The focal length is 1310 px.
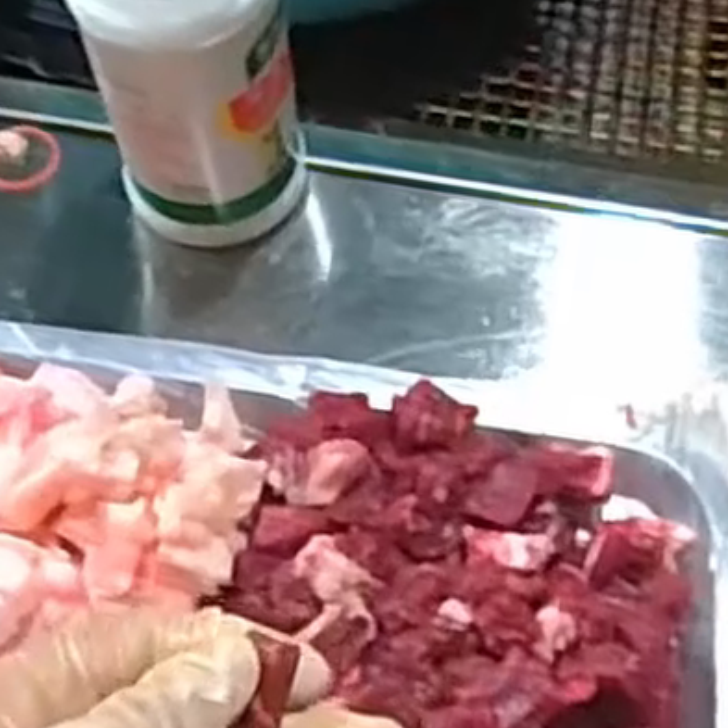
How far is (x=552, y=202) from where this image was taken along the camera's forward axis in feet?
1.578

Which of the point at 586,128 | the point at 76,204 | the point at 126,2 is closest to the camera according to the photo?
the point at 126,2

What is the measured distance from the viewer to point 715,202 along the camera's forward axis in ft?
1.582

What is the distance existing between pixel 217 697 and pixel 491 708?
0.115 m

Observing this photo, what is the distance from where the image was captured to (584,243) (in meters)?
0.472

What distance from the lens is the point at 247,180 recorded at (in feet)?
1.444

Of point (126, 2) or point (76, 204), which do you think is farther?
point (76, 204)

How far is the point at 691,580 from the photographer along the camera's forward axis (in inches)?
15.76

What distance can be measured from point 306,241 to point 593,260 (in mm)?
102

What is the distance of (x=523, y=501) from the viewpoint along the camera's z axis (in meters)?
0.393

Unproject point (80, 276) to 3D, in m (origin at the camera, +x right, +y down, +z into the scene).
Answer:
(-0.104, -0.032, 0.474)

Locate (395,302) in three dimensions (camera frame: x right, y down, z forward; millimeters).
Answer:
(11, -22, 468)

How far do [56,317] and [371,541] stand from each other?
15.0 cm

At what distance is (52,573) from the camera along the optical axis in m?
0.376

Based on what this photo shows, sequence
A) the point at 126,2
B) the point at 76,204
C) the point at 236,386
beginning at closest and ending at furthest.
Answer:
the point at 126,2 < the point at 236,386 < the point at 76,204

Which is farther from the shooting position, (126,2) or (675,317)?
(675,317)

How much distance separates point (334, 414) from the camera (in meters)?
0.413

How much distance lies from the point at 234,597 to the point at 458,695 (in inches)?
2.68

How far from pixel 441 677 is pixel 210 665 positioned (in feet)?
0.358

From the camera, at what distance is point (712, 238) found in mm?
463

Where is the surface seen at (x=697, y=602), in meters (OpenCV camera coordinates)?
(0.096, 0.068, 0.396)

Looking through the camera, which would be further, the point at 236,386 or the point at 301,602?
the point at 236,386

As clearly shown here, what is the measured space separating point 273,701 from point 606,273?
0.765 feet
